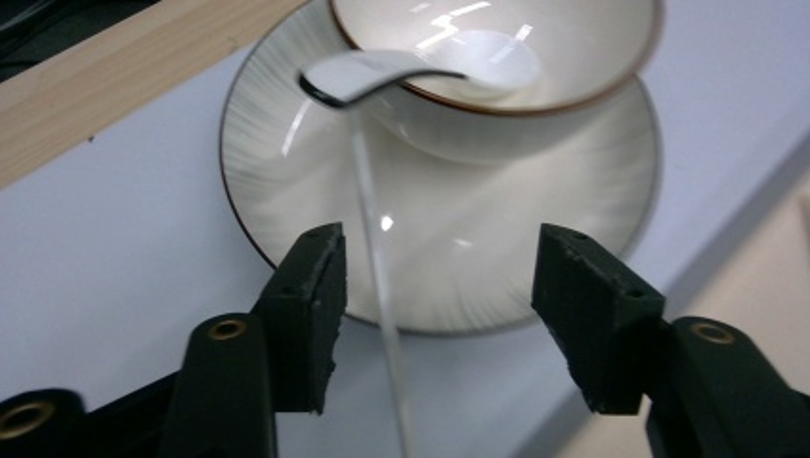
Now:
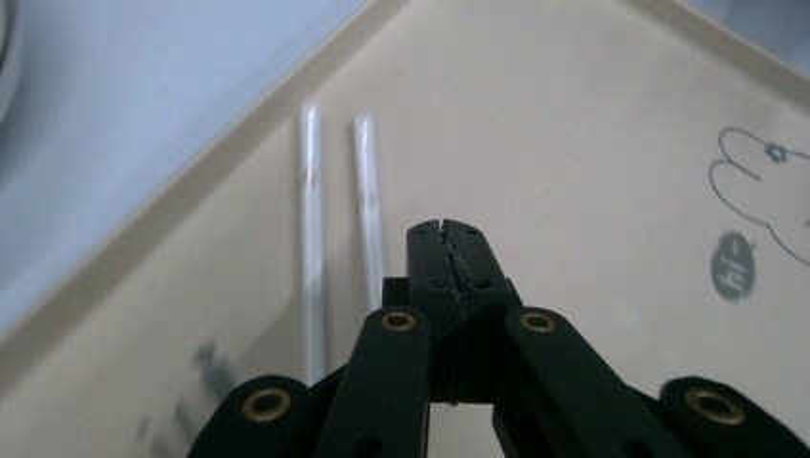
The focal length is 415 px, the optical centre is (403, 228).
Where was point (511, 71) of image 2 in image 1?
out of view
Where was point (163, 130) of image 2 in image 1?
[684, 197]
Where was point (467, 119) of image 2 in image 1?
out of view
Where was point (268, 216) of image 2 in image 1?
[789, 284]
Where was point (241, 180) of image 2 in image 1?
[762, 249]
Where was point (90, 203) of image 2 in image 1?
[645, 247]
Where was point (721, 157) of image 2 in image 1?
out of view
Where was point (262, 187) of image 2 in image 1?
[780, 259]
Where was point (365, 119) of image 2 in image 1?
out of view
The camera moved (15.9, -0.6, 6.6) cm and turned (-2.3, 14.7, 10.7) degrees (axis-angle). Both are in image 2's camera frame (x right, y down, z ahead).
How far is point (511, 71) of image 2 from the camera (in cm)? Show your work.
In image 1: out of view, so can't triangulate
Depth ≈ 18.4 cm
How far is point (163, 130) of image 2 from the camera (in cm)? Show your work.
In image 1: (684, 197)
Lens distortion: small
Corrected for the turn = (684, 197) rotated by (2.3, -14.7, -10.7) degrees = (540, 148)
Shift in x = 540 − 163 = 377 px
Pixels from centre = 540 − 403 = 137 px
Depth = (focal length × move right − pixels from centre × move ahead) ÷ shift = (415 × 15.9 − 137 × 6.6) ÷ 377 = (6598.5 − 904.2) ÷ 377 = 5694.3 ÷ 377 = 15.1 cm
